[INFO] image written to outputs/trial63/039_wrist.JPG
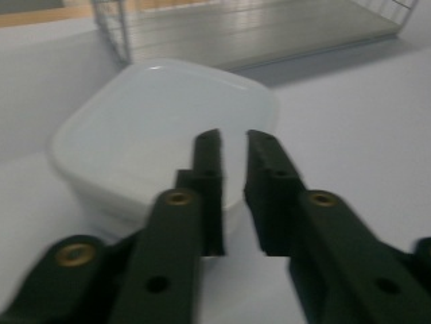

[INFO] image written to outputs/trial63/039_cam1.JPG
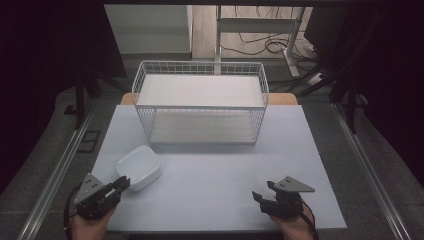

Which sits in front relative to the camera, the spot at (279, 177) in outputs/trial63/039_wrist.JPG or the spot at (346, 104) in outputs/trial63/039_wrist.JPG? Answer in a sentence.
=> Between the spot at (279, 177) in outputs/trial63/039_wrist.JPG and the spot at (346, 104) in outputs/trial63/039_wrist.JPG, the one closer to the camera is the spot at (279, 177) in outputs/trial63/039_wrist.JPG.
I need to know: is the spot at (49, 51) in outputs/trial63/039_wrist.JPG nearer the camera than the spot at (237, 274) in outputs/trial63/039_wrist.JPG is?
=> no
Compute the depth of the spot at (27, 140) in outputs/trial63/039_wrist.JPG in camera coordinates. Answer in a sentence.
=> Relative to the camera, the spot at (27, 140) in outputs/trial63/039_wrist.JPG sits at a depth of 24.0 centimetres.
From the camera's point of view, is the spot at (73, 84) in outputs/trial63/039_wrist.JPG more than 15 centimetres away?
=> yes
